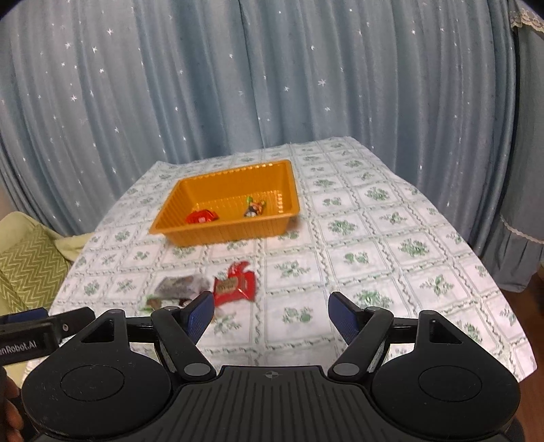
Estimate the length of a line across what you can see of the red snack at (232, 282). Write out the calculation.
Actual size: about 6.0 cm
Edges: (214, 286), (255, 279)
Size in pixels = sqrt((255 - 214)^2 + (286 - 279)^2) = 42 px
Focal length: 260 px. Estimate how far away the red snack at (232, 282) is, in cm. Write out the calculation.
Depth = focal length * actual size / size in pixels = 260 * 6.0 / 42 = 37.1 cm
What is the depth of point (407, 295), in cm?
30.1
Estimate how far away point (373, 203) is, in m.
0.487
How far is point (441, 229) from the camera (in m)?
0.388
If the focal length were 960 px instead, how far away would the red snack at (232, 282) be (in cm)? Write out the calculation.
Depth = focal length * actual size / size in pixels = 960 * 6.0 / 42 = 137.1 cm
